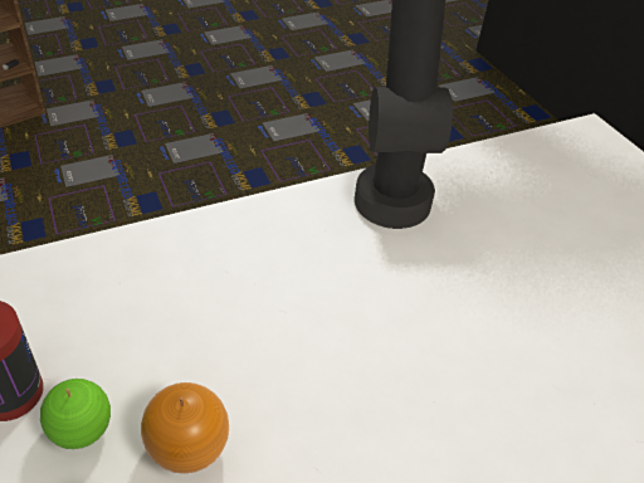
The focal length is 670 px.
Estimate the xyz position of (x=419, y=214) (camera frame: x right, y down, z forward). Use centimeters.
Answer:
(11.6, -3.2, 82.7)

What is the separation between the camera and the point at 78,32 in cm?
250.5

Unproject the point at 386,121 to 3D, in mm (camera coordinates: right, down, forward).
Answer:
(69, -130, 742)

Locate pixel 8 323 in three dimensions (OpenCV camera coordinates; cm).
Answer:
(-27.1, 7.2, 55.4)

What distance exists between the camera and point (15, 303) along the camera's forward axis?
70.8cm

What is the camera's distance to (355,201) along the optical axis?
85.5 centimetres

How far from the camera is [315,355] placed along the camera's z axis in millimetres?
694

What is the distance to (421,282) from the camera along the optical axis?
778mm

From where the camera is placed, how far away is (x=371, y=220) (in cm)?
83.6

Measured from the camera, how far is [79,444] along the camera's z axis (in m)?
0.570

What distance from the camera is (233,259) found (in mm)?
781

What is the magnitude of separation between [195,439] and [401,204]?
39.5cm

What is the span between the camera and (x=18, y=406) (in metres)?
0.602
